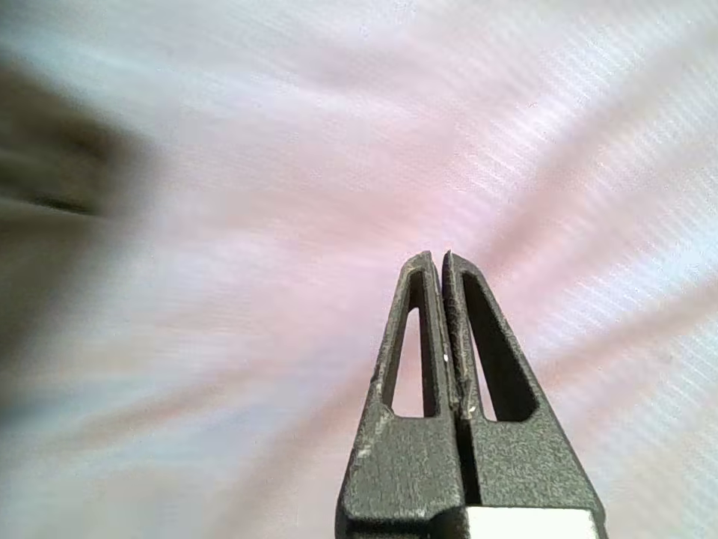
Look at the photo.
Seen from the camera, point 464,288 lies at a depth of 110 mm.
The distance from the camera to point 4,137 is 172 mm.
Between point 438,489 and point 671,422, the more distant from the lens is point 671,422.
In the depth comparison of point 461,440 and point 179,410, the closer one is point 461,440.
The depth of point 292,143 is 193 mm.
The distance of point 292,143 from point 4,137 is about 96 mm.
